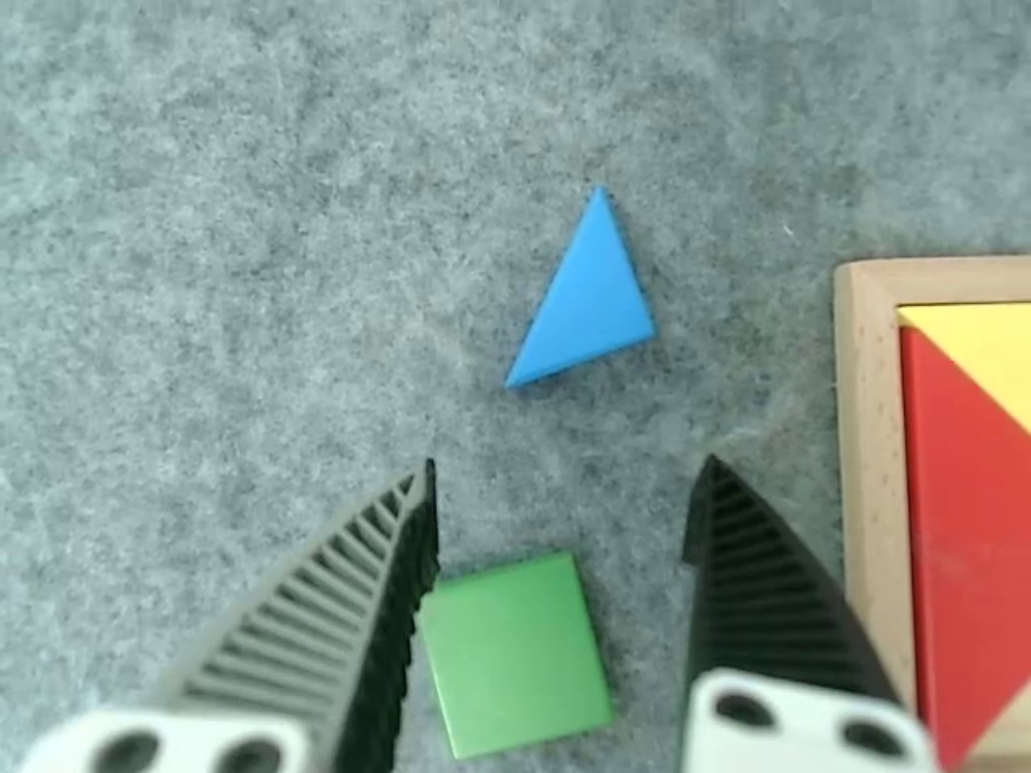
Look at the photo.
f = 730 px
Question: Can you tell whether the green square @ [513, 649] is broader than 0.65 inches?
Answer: Yep

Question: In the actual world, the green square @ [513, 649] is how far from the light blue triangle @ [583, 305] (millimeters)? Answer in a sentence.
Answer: In the real scene, the green square @ [513, 649] and the light blue triangle @ [583, 305] are separated by 74 millimeters, point to point.

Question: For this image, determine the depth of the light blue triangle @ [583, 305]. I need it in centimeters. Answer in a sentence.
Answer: From the lens, the light blue triangle @ [583, 305] is about 15.3 centimeters away.

